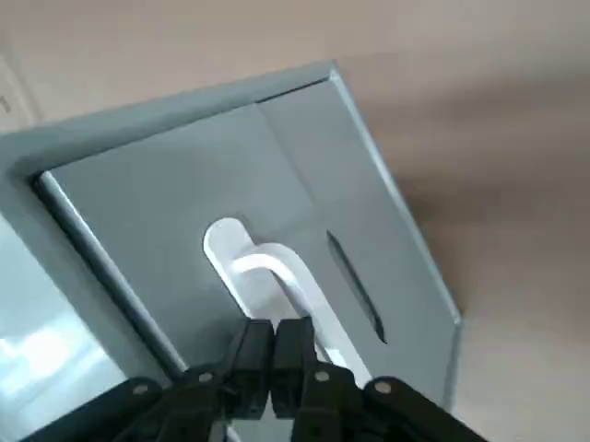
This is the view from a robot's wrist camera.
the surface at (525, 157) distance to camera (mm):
328
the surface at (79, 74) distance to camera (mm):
553
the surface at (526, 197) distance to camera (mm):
343
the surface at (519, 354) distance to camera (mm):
422
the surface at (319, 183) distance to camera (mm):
285
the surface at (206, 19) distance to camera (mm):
414
